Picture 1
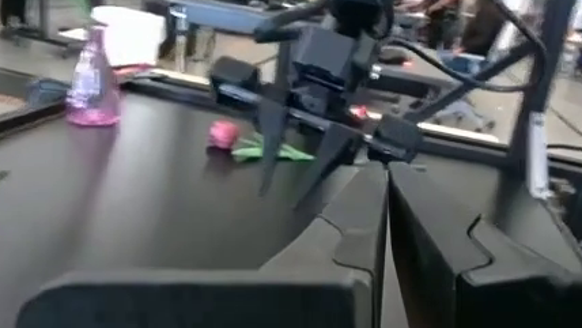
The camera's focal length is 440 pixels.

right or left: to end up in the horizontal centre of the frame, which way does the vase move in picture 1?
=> right
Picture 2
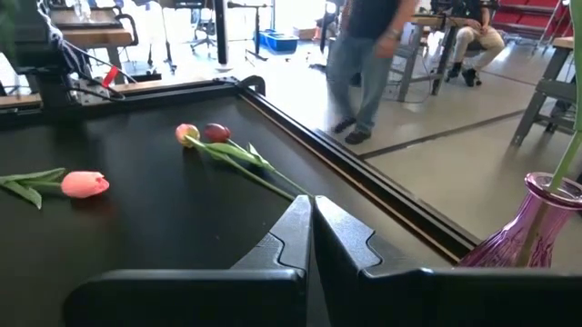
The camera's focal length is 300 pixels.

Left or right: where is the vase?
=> right
